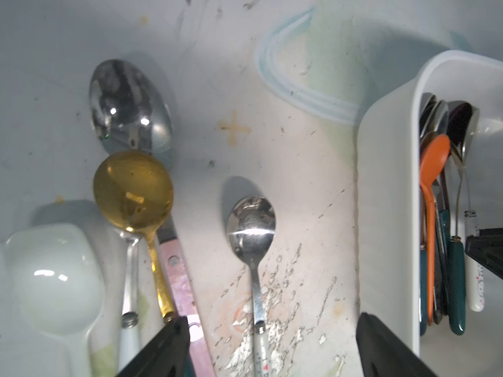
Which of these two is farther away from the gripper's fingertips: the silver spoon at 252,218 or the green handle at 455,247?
The green handle.
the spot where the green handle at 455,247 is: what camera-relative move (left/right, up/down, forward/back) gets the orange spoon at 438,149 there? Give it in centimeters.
Right 4 centimetres; down 9 centimetres; forward 2 centimetres.
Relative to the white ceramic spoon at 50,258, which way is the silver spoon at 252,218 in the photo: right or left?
Right.
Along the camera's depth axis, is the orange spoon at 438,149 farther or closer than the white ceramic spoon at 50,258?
Farther.
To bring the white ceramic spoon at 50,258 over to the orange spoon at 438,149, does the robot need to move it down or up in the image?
Up.
